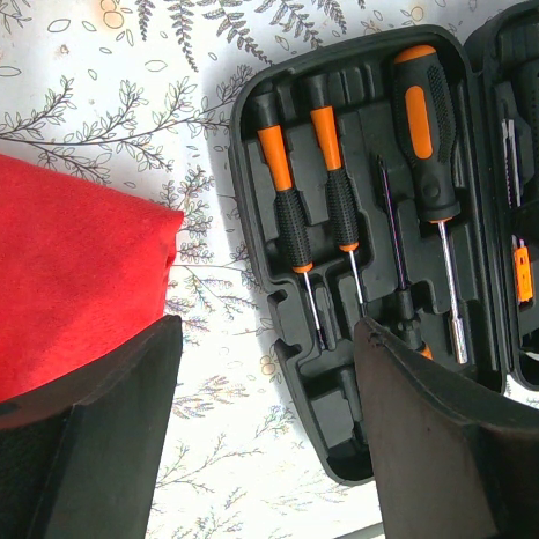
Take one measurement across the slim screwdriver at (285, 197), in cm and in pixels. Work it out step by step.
Real span ≈ 13.9 cm
Endpoints: (262, 91), (318, 343)
Apparent span = sqrt((318 - 262)^2 + (343 - 91)^2) = 258 px
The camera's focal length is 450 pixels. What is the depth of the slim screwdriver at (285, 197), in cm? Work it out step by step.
Depth = focal length * real span / apparent span = 450 * 13.9 / 258 = 24.2 cm
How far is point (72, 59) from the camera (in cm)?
20.9
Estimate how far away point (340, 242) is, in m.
0.251
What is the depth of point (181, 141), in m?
0.233
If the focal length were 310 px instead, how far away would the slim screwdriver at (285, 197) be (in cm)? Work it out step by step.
Depth = focal length * real span / apparent span = 310 * 13.9 / 258 = 16.7 cm
